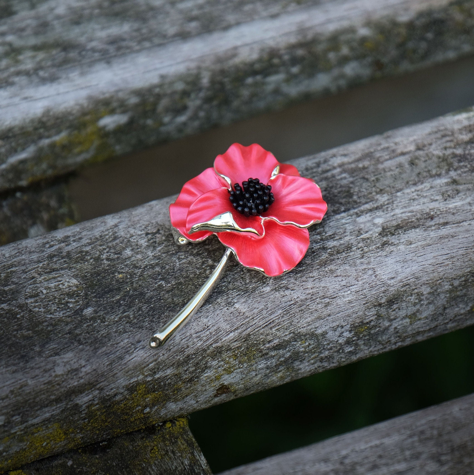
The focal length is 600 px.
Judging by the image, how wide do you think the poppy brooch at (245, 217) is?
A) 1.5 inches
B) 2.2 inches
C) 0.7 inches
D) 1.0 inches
A)

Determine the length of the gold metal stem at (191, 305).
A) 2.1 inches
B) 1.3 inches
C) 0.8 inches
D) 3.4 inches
B)

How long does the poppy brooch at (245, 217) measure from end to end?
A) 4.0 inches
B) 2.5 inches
B)

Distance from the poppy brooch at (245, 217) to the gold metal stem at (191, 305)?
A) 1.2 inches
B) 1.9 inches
A)

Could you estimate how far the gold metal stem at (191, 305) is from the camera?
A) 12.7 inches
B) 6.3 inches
B)

